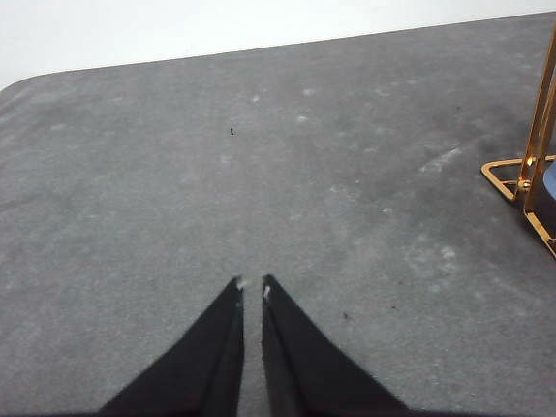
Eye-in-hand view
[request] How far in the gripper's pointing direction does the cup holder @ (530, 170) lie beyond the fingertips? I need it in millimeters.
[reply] around 180 mm
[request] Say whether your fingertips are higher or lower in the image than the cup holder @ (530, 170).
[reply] lower
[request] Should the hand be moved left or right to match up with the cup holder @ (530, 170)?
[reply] right
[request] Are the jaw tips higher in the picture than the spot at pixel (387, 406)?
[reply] yes
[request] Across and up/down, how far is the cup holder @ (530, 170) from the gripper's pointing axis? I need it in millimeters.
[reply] 187 mm to the right / 25 mm down
